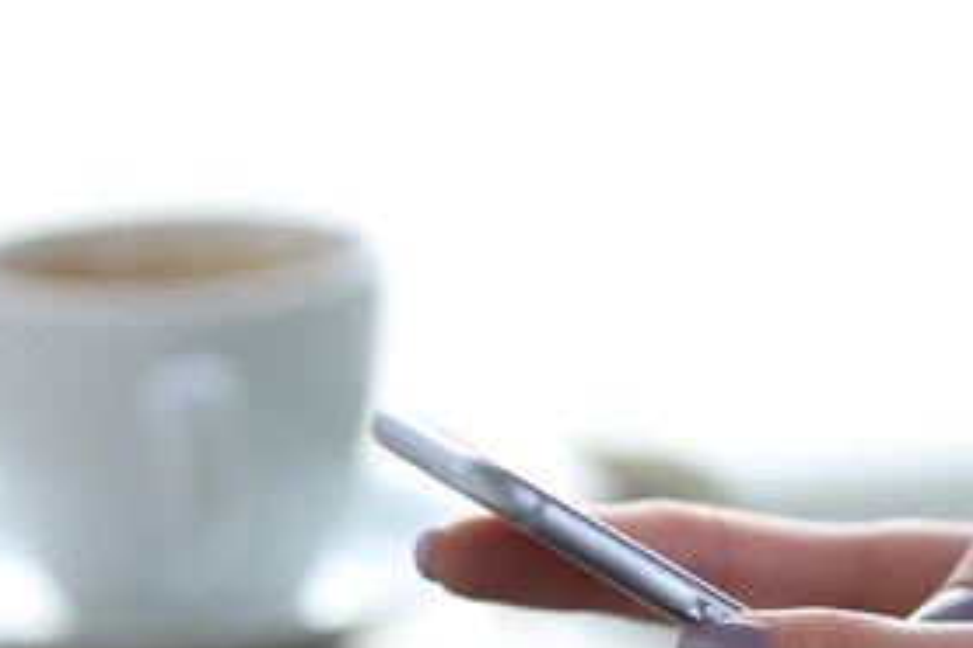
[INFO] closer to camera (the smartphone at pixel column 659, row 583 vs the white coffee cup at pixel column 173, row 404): the smartphone
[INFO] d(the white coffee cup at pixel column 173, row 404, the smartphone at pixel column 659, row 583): 0.342 m
